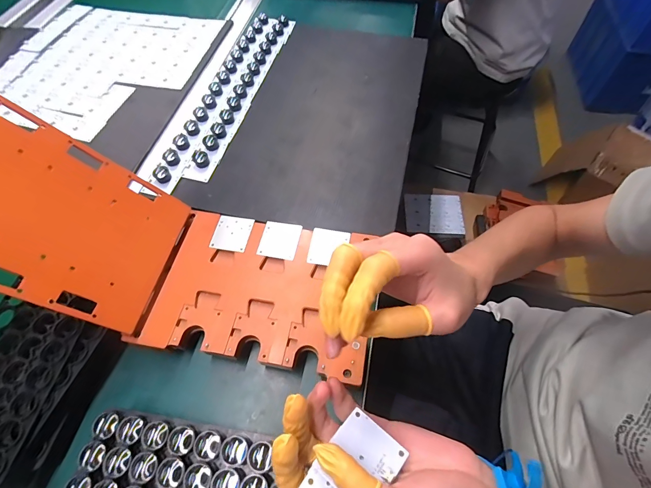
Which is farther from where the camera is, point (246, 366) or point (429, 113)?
point (429, 113)

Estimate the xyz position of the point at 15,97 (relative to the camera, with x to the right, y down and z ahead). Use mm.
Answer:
(-521, -247, 577)

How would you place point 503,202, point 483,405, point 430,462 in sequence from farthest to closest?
point 503,202 > point 483,405 > point 430,462

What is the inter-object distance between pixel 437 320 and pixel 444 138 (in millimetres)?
1459

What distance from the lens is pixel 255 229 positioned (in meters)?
0.419

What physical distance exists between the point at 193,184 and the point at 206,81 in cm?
22.8

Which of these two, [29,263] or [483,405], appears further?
[483,405]

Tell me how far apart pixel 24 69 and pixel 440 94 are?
1022mm

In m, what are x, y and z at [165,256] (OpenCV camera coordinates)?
(-0.180, 0.014, 0.385)

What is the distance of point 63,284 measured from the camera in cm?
31.4

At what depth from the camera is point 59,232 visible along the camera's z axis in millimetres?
321

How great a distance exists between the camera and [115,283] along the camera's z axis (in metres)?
0.344

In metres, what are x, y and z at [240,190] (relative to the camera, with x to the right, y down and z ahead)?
(-0.122, -0.077, 0.492)

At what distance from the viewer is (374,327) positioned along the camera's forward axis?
222 millimetres

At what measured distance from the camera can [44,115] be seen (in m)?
0.565

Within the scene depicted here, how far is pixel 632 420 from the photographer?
313 mm

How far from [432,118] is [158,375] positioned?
55.89 inches

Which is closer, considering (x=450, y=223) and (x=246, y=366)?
(x=246, y=366)

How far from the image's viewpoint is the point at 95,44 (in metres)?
0.681

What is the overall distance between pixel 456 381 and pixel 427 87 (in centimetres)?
86.3

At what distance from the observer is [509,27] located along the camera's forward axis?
0.857 meters

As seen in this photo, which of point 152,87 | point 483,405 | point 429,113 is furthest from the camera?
point 429,113

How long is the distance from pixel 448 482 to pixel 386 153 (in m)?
0.413
